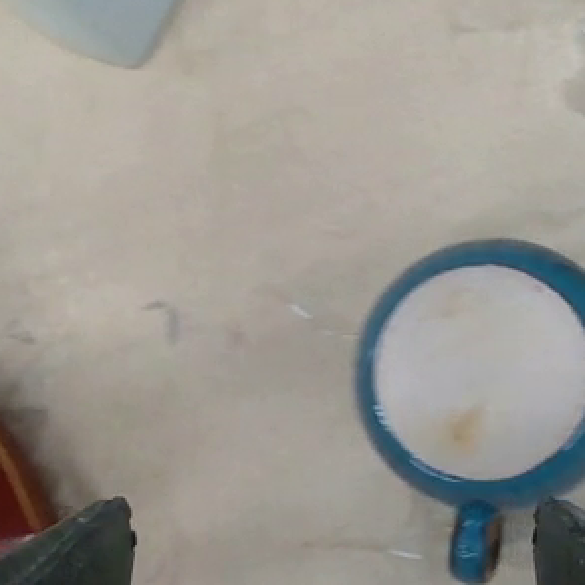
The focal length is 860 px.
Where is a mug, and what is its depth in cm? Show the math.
Location: (496, 351)
Edges: (385, 293), (579, 481)
Size in pixels = sqrt((579 - 385)^2 + (481 - 293)^2) = 270 px
Actual size ≈ 7.9 cm
Depth = focal length * actual size / size in pixels = 860 * 7.9 / 270 = 25.2 cm
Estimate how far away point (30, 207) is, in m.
0.362
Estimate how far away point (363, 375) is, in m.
0.261
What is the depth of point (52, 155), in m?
0.358
